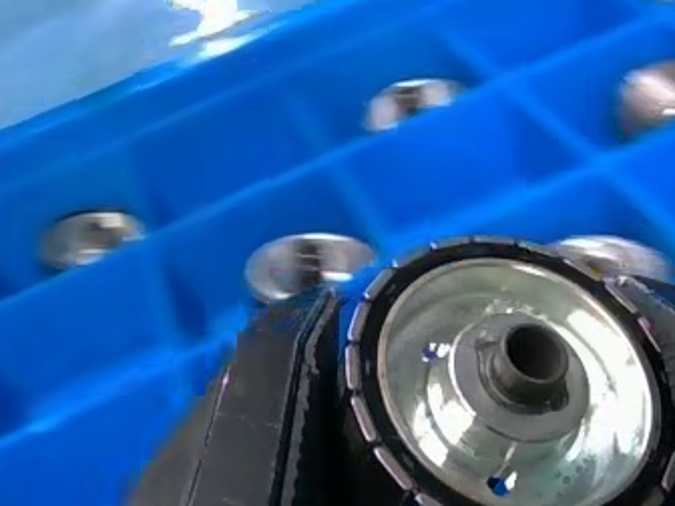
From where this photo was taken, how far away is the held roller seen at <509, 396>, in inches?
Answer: 3.0 inches
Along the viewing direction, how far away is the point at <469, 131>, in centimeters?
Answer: 21.8 centimeters
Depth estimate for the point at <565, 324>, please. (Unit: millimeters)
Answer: 85 millimeters
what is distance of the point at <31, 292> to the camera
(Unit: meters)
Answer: 0.202 meters
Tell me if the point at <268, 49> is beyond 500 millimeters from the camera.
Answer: No
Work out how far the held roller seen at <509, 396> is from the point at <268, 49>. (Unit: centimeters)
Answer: 17.9 centimeters
